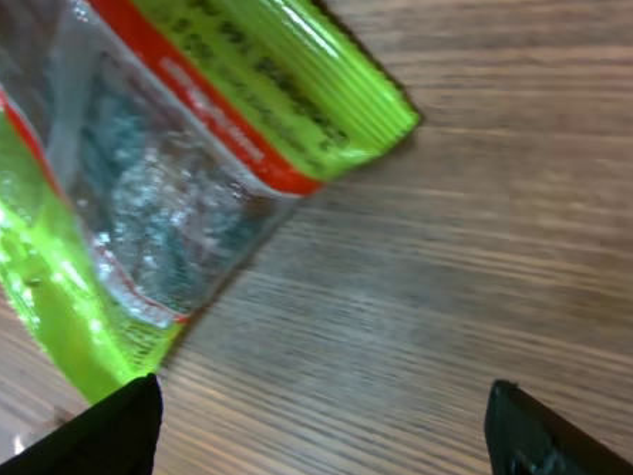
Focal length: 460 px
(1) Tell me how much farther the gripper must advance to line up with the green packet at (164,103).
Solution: 1.5 in
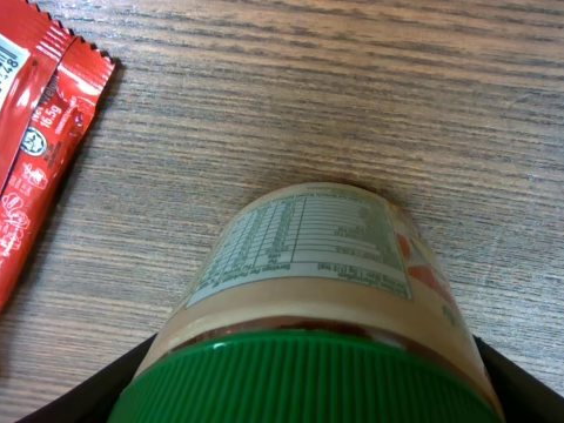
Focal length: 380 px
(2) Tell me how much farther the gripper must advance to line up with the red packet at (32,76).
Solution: 1.1 in
